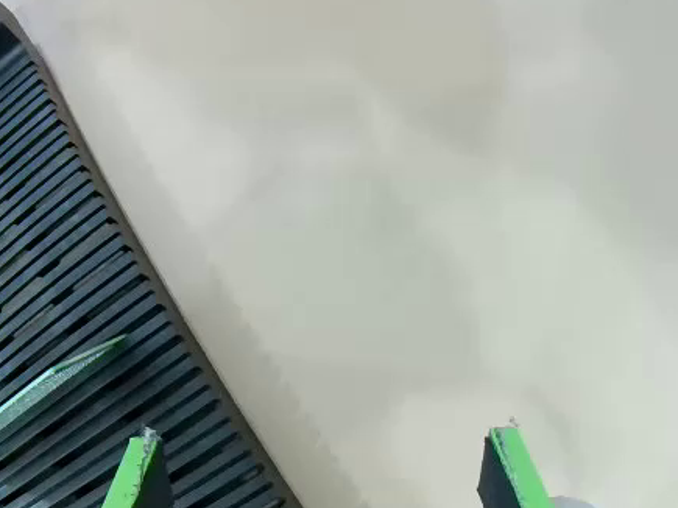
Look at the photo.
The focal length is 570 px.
The camera is separated from the PCB at <8, 424> by two hundred twenty-six millimetres.
The camera's distance to pixel <630, 148> comes out to two hundred fifty millimetres.
Relative to the camera, the bare table at <487, 139> sits at a depth of two hundred fifty-six millimetres.
Measured from the camera, the farther of pixel <74, 45> and pixel <599, 418> is pixel <74, 45>.
In the real scene, the bare table at <487, 139> and the PCB at <8, 424> are separated by two hundred sixty-three millimetres, point to point.
